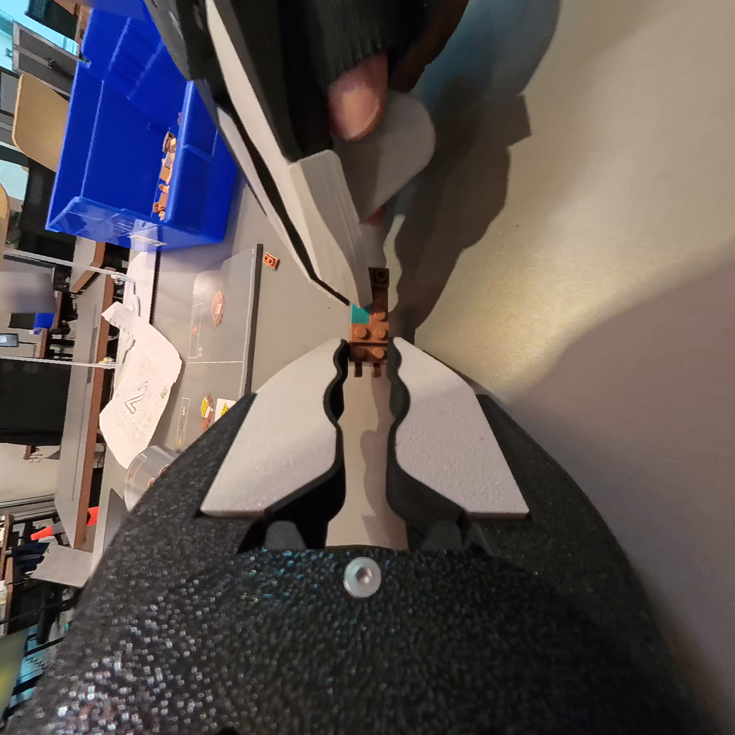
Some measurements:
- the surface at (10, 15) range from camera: 417.3 centimeters
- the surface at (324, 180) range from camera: 9.3 centimeters
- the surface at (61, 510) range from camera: 156.1 centimeters
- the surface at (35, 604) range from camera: 301.0 centimeters
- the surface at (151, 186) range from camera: 44.8 centimeters
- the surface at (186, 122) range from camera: 24.0 centimeters
